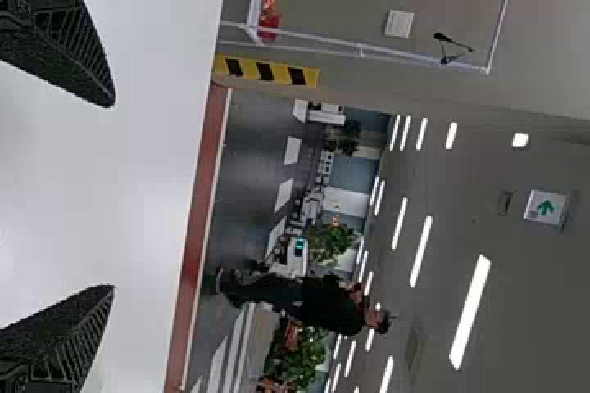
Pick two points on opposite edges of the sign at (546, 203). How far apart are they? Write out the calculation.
Real size ≈ 22.6 cm
Edges: (543, 223), (549, 192)
Size in pixels = √((549 - 543)² + (223 - 192)²) = 32 px
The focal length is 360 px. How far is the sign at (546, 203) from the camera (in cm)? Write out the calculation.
Distance = focal length · real size / size in pixels = 360 · 22.6 / 32 = 254.3 cm
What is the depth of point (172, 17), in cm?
39.8
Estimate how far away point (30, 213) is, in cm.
27.0
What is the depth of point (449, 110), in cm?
205.0
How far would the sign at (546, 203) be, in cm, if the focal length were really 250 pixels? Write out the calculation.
Distance = focal length · real size / size in pixels = 250 · 22.6 / 32 = 176.6 cm
